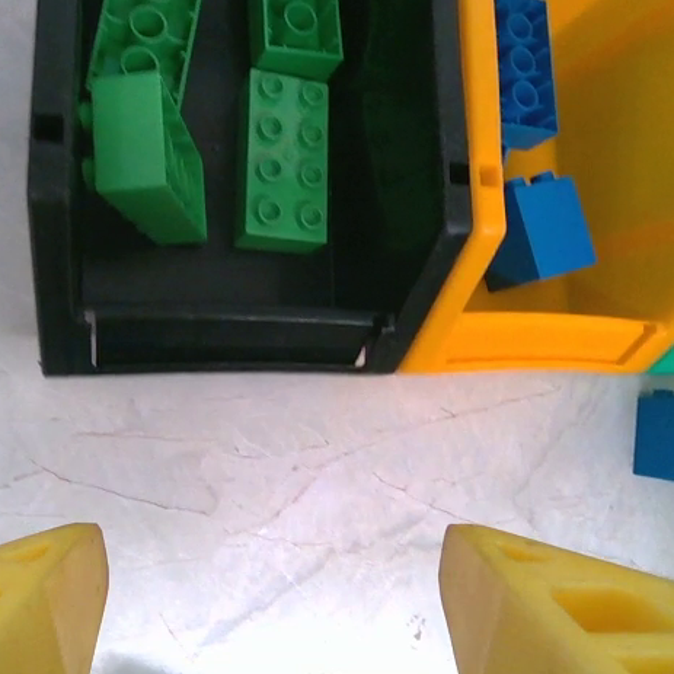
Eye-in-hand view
1. Would moving the gripper 31 centimeters in its pointing direction leave it still before the orange-yellow container near (648,141)?
a. Yes b. No
b
2. In the end effector's frame, what displacement reaches the blue brick near (548,239)?
a. 11.2 centimeters to the left, 0.8 centimeters up, 15.6 centimeters forward b. 11.2 centimeters to the right, 0.8 centimeters up, 15.6 centimeters forward
b
3. How far is it, along the gripper's heading, from the fingertips to the black container near (127,304)?
a. 4.2 centimeters b. 8.7 centimeters
b
